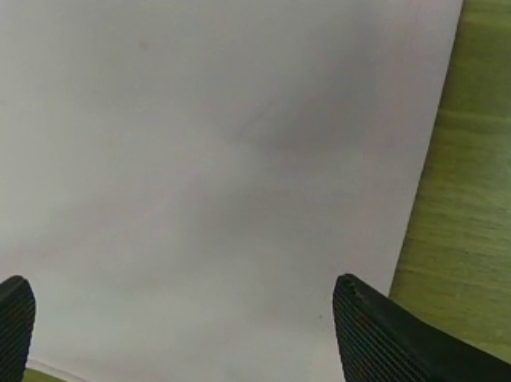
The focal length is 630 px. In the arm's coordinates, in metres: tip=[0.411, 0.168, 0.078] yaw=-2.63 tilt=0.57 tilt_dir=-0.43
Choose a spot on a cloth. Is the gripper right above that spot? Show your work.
Cloth: pixel (124, 62)
Going straight down, the gripper lands at: (253, 192)
Gap right in the picture ≈ -0.043 m
Gap up in the picture ≈ 0.039 m
Picture right, in the arm's axes = (cos(yaw), sin(yaw)) = (cos(-2.63), sin(-2.63)) = (-0.872, -0.490)
Picture up, in the arm's axes = (-sin(yaw), cos(yaw)) = (0.490, -0.872)
Move = gap right × picture right + gap up × picture up = -0.043 × (-0.872, -0.490) + 0.039 × (0.490, -0.872) = (0.057, -0.013) m
Goal = tip + move = (0.411, 0.168) + (0.057, -0.013) = (0.468, 0.155) m
Distance to move = √(0.057² + (-0.013)²) = 0.058 m
Lined up (within 0.02 m)? 0.058 ≥ 0.02, so no
